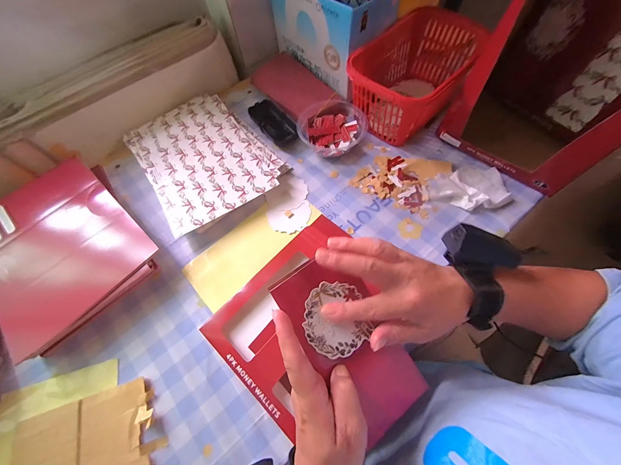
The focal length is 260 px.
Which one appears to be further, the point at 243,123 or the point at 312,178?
the point at 243,123

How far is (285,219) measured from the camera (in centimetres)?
41.8

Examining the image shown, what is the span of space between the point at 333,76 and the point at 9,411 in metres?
0.682

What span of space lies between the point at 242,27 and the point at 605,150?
2.057ft

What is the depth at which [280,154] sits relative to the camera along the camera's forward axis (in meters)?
0.472

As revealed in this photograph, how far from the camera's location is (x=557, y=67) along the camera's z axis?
1.372ft

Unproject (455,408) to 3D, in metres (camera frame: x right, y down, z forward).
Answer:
(0.142, 0.173, 0.260)

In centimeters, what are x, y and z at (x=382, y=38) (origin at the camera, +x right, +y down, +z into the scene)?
(12.4, -33.4, 45.2)

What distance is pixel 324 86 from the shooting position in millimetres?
521

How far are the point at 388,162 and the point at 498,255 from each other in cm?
24.5

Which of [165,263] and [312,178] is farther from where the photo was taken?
[312,178]

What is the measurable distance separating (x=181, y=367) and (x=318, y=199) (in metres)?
0.303

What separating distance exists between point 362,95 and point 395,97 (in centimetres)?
7.5

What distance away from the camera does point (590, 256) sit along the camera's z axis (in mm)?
1272

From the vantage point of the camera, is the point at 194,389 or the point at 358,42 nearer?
the point at 194,389

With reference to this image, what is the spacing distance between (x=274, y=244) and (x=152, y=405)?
247mm

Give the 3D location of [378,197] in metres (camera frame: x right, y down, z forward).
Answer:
(0.110, -0.057, 0.426)

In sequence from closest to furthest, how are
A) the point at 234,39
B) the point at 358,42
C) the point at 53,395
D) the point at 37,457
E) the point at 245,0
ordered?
the point at 37,457 < the point at 53,395 < the point at 358,42 < the point at 245,0 < the point at 234,39

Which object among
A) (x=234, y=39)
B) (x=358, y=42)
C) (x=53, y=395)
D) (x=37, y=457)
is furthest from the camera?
(x=234, y=39)

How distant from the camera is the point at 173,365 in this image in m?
0.337

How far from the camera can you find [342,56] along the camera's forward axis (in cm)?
44.9

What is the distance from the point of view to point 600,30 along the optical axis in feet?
1.207

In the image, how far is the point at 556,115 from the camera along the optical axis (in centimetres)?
44.0
